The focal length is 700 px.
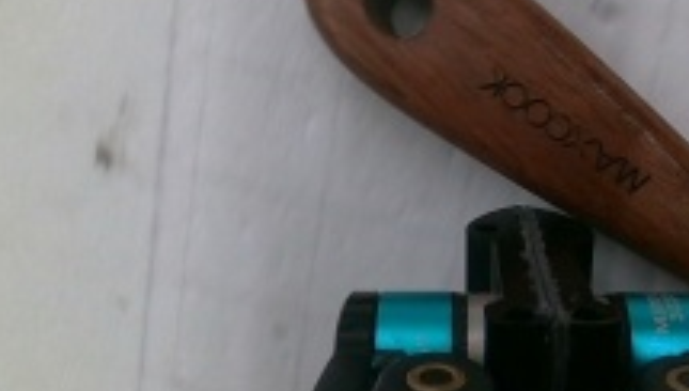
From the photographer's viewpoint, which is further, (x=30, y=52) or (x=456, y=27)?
(x=30, y=52)

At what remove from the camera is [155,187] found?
128 mm

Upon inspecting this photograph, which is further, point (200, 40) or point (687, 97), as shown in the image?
point (200, 40)

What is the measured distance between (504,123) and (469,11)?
14 mm

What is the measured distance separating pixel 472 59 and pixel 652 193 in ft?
0.088

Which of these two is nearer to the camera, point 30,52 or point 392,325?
point 392,325

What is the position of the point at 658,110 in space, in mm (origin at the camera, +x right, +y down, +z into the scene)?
(45, -12, 96)

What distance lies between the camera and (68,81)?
0.430 ft

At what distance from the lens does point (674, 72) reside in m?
0.095

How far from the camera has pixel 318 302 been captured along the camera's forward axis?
0.119m

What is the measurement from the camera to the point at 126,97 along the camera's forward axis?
0.418ft

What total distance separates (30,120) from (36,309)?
3.5 cm

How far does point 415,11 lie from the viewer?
0.088 m

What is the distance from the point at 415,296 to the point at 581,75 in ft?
0.107

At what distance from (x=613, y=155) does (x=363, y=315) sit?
35 mm

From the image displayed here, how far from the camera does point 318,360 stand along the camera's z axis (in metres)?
0.121

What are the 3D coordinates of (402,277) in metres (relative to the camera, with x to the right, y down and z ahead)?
(0.010, 0.013, 0.113)

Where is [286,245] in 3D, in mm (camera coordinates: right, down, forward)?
(-9, 8, 120)

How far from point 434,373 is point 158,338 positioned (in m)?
0.075

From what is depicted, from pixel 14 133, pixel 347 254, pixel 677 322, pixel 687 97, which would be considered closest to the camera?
pixel 677 322

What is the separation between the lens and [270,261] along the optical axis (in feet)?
0.399

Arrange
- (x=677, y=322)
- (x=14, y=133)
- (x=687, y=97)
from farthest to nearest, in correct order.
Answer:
(x=14, y=133) → (x=687, y=97) → (x=677, y=322)

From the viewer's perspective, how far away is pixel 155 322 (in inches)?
5.17
